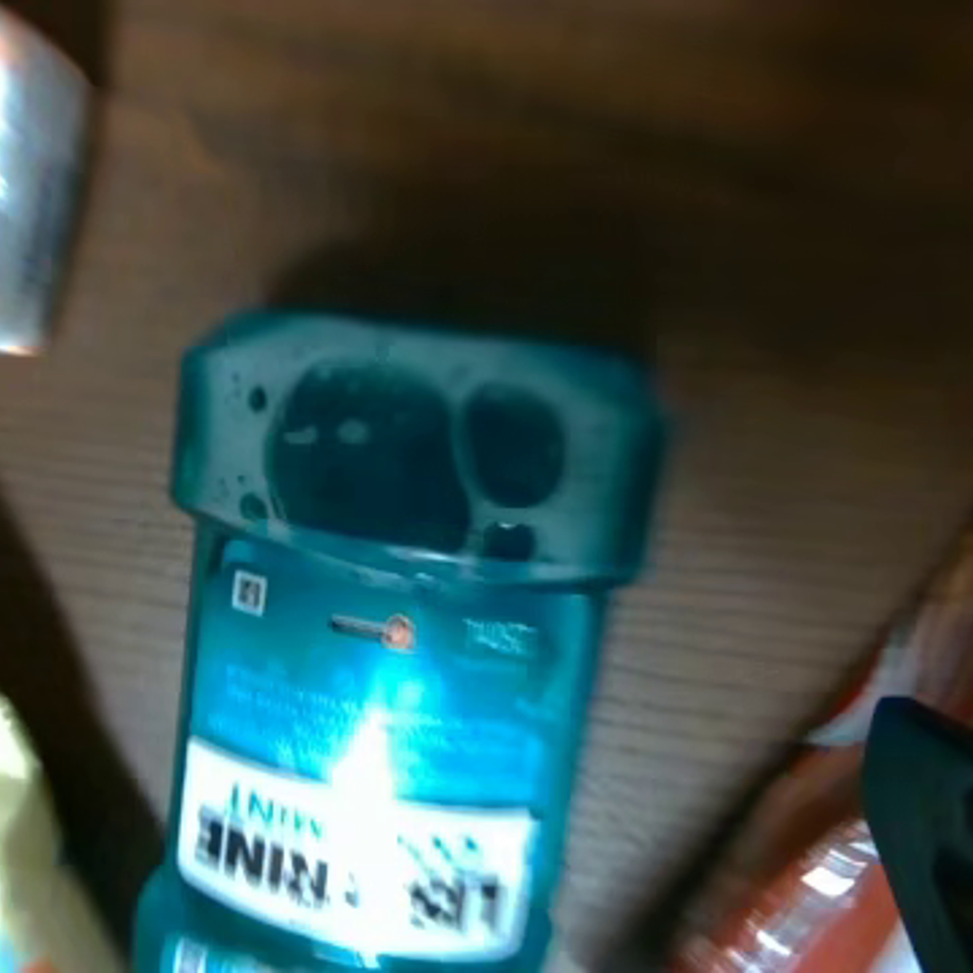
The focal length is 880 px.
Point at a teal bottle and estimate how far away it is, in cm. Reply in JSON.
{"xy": [417, 463], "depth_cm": 12.2}
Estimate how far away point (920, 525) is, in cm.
14.8
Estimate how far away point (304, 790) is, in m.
0.133
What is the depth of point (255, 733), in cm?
13.5
